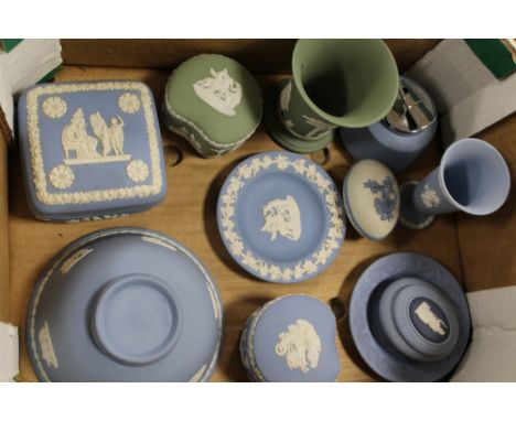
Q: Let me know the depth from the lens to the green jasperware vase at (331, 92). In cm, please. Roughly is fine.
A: Roughly 75 centimeters.
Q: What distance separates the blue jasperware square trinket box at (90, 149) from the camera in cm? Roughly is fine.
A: Roughly 67 centimeters.
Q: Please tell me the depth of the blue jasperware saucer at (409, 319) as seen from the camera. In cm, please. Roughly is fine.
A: Roughly 72 centimeters.
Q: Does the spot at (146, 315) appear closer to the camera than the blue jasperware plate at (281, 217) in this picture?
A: Yes.
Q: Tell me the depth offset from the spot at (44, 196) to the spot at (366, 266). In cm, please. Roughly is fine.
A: Roughly 10 centimeters.
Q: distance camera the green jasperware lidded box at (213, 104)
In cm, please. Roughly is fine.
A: Roughly 70 centimeters.
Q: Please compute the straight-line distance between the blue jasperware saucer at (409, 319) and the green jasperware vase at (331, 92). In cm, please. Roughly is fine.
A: Roughly 19 centimeters.
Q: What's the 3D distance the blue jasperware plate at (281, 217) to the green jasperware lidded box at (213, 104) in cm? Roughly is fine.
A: Roughly 11 centimeters.
